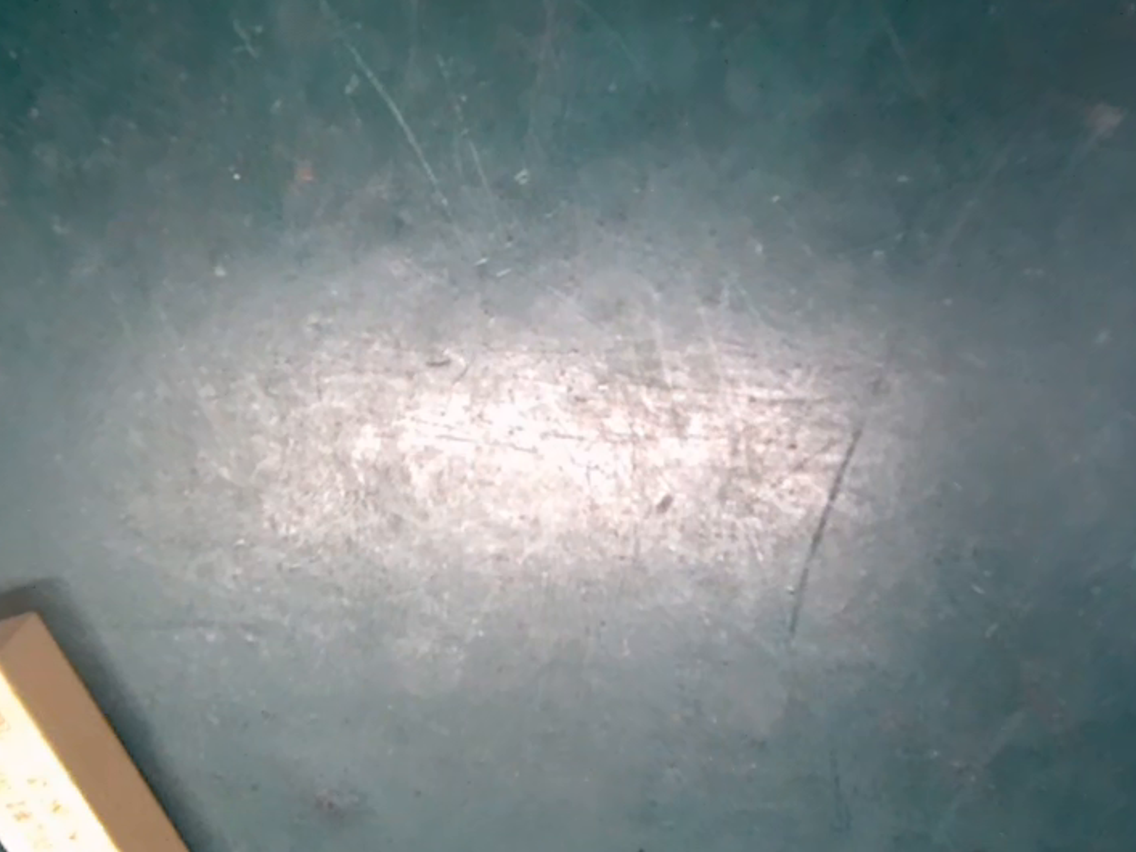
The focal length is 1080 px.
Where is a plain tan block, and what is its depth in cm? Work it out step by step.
Position in the image: (23, 735)
Edges: (5, 848), (133, 761)
Span in the image = √((133 − 5)² + (848 − 761)²) = 155 px
Physical span ≈ 3.0 cm
Depth = focal length × physical span ÷ span in the image = 1080 × 3.0 ÷ 155 = 20.9 cm
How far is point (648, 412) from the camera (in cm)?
17.3
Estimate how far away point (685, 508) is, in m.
0.178
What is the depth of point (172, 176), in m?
0.172
